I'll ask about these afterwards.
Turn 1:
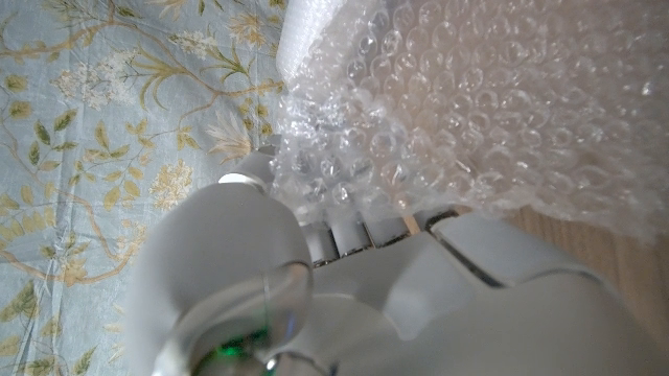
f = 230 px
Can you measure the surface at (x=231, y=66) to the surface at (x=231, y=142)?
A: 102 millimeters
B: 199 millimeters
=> B
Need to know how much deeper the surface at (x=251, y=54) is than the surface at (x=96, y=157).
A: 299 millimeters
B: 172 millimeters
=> B
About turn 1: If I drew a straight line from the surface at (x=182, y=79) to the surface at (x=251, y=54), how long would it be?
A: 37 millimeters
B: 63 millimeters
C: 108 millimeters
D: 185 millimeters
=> D
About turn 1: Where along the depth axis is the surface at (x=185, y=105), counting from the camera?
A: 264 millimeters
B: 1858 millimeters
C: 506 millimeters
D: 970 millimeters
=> C
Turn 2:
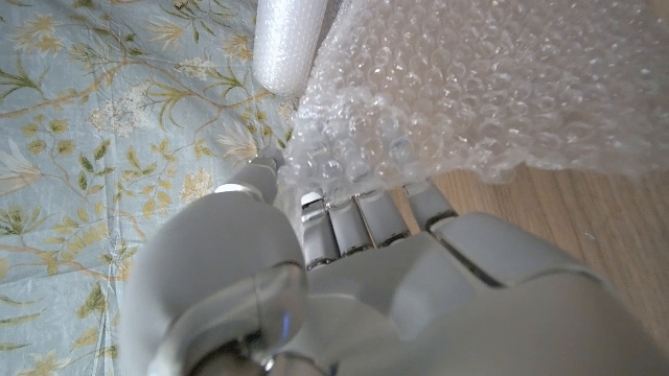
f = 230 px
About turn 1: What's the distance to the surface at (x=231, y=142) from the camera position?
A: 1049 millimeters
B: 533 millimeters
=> B
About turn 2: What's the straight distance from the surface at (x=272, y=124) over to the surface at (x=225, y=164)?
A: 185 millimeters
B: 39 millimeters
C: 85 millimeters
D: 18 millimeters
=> A
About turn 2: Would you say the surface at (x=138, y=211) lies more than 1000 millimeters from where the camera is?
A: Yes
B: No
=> B
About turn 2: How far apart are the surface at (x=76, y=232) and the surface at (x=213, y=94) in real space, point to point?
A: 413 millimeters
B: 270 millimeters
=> A
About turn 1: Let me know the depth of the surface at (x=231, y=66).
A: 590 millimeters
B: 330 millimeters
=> A
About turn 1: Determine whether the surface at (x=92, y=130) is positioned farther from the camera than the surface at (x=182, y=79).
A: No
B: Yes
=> A
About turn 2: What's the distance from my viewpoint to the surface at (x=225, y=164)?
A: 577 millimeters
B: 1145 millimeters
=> A
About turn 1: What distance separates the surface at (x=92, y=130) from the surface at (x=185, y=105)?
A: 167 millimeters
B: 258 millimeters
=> A
